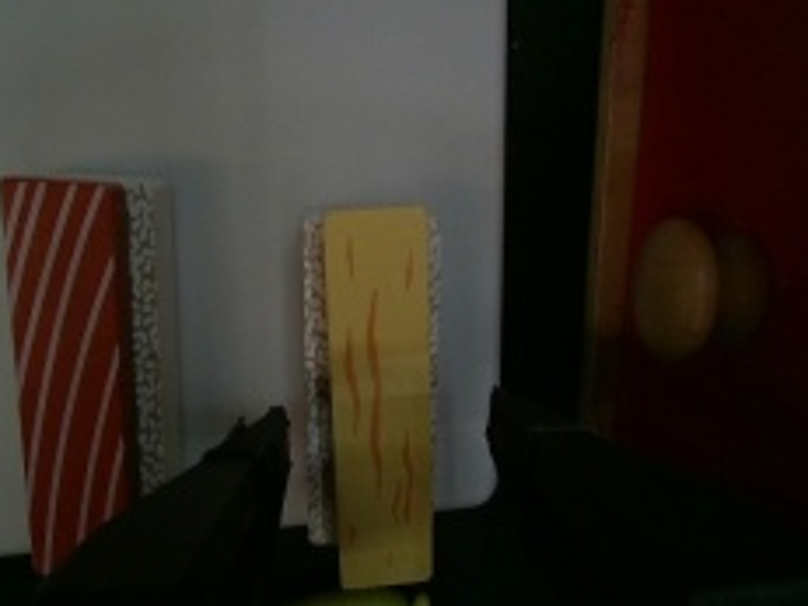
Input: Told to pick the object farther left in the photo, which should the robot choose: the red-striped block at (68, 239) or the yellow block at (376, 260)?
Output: the red-striped block
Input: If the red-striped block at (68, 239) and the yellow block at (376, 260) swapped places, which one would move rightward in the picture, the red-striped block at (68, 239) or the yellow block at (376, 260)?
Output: the red-striped block
